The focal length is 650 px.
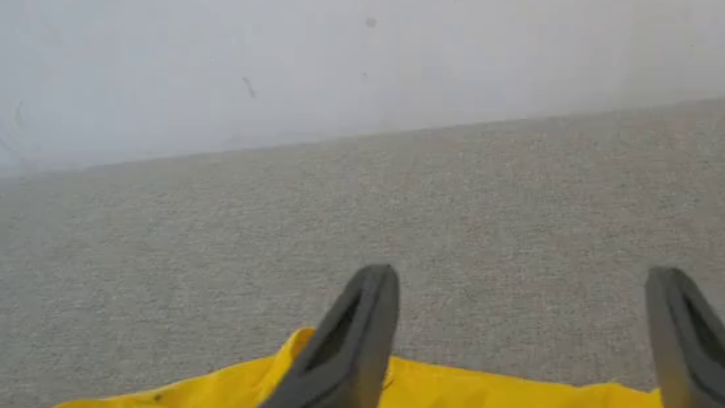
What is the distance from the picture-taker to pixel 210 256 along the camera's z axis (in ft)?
1.284

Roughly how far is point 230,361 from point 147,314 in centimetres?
6.6

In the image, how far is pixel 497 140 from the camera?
0.440m

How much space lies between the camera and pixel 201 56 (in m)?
0.618

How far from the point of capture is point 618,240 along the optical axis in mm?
319

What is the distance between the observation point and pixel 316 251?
0.373 meters

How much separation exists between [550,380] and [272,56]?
42.5cm

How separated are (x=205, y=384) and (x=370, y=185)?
0.165 metres

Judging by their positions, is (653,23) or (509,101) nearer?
(653,23)

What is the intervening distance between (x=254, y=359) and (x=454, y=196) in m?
0.150

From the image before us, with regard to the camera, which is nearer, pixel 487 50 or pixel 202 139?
pixel 487 50

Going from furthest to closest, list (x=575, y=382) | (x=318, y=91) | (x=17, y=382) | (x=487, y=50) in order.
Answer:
(x=318, y=91)
(x=487, y=50)
(x=17, y=382)
(x=575, y=382)

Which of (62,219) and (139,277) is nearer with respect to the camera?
(139,277)

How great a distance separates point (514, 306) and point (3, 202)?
0.390 metres

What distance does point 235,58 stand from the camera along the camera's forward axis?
612 millimetres

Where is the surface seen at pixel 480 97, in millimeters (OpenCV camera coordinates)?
(104, -97, 587)

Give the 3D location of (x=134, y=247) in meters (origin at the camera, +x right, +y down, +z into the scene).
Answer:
(-0.129, 0.026, 0.419)

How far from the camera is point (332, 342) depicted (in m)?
0.095

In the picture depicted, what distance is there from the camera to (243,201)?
440 millimetres

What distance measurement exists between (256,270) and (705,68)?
414 millimetres

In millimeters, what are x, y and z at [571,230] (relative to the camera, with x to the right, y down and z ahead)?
(109, 15, 335)

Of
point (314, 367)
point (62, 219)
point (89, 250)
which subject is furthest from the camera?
point (62, 219)

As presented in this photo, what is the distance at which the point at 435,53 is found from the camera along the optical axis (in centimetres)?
56.9
